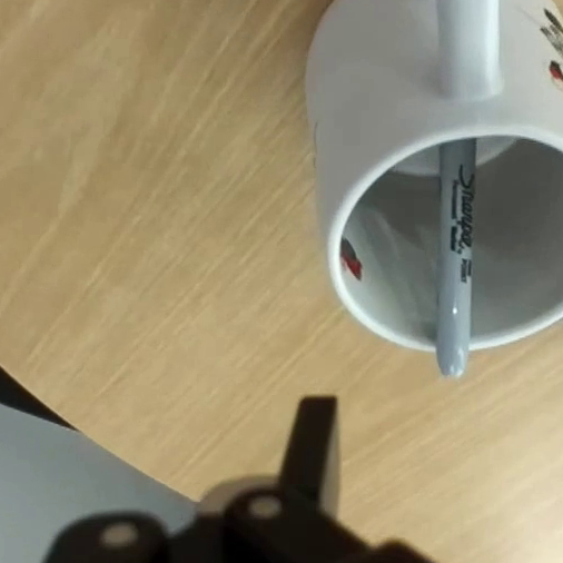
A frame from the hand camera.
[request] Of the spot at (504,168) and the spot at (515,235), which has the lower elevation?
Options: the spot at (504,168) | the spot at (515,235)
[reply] the spot at (504,168)
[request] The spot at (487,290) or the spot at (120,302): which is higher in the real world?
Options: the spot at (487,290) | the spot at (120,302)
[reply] the spot at (487,290)
